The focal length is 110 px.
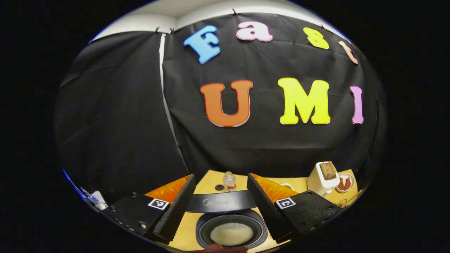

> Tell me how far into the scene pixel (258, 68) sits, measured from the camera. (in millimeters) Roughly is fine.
557 millimeters
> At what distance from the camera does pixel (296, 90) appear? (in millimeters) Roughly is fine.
498 millimeters
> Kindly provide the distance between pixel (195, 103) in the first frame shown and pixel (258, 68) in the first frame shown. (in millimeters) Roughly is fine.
480 millimeters
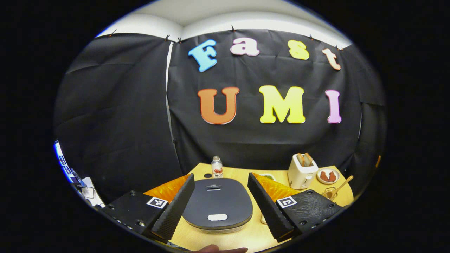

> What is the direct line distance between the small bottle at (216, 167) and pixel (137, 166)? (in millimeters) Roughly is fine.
648 millimeters
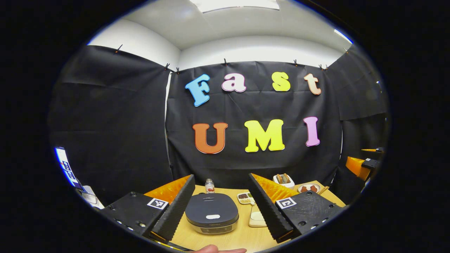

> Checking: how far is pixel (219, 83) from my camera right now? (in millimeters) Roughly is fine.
1046 millimeters
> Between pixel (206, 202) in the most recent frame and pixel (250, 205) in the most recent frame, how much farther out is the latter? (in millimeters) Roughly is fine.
120 millimeters
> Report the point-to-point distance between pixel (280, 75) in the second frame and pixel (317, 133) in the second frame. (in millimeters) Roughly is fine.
556 millimeters
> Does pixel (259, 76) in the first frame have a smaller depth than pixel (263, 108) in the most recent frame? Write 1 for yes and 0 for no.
1
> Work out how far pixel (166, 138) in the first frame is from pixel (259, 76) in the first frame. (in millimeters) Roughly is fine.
806 millimeters
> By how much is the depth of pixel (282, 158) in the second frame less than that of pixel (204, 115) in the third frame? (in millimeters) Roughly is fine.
306 millimeters
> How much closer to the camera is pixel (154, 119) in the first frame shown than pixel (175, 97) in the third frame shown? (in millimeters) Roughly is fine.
406 millimeters
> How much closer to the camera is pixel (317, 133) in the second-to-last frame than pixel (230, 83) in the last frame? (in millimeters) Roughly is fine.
399 millimeters
